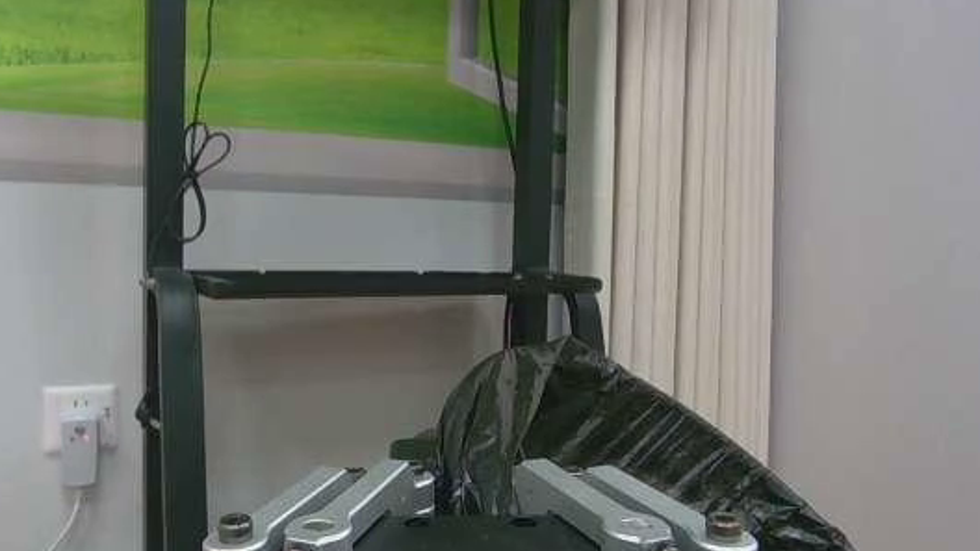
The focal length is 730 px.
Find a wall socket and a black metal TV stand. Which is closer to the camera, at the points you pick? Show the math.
Wall socket: at (62, 399), depth ≈ 92.8 cm
Black metal TV stand: at (173, 409), depth ≈ 72.1 cm
Depths: 72.1 < 92.8
Closer: black metal TV stand
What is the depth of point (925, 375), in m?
1.06
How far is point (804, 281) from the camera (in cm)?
122.5
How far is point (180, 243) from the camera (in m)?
0.84
